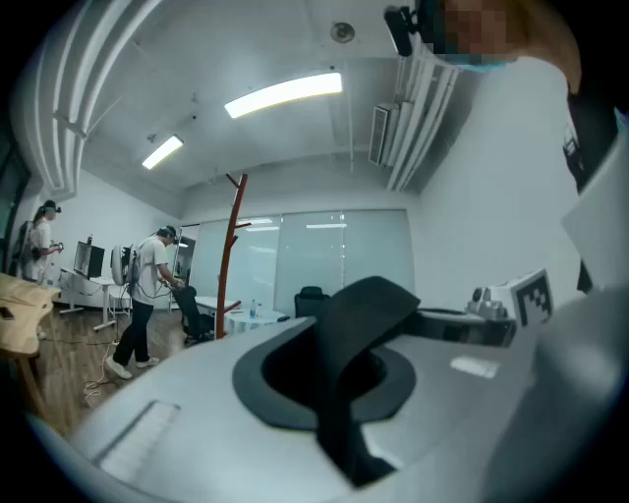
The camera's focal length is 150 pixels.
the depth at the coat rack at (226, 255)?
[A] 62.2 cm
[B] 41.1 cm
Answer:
[A] 62.2 cm
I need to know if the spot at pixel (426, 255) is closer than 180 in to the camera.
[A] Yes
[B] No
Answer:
[A] Yes
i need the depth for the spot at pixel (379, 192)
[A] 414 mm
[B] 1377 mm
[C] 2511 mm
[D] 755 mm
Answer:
[C] 2511 mm
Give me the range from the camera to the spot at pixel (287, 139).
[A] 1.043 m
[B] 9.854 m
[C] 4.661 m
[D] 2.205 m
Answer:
[D] 2.205 m
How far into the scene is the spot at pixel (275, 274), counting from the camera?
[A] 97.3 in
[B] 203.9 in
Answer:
[A] 97.3 in
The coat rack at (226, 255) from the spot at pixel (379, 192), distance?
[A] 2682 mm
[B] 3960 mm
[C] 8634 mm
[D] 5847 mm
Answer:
[A] 2682 mm
